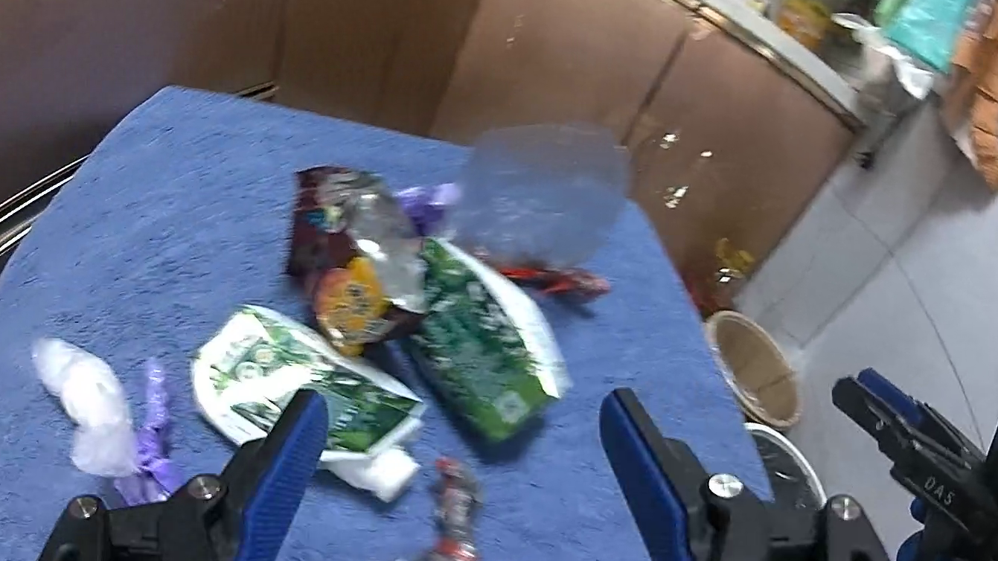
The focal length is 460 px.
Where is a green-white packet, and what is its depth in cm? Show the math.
Position in the image: (485, 347)
Endpoints: (426, 376), (523, 292)
Apparent size = √((523 − 426)² + (376 − 292)²) = 128 px
Actual size ≈ 7.3 cm
Distance = focal length × actual size ÷ apparent size = 460 × 7.3 ÷ 128 = 26.2 cm
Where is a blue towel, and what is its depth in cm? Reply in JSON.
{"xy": [167, 232], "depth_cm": 27.0}
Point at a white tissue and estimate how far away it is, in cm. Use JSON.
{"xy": [84, 383], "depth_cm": 15.8}
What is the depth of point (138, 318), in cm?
22.1
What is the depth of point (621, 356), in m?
0.336
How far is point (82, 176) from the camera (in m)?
0.272
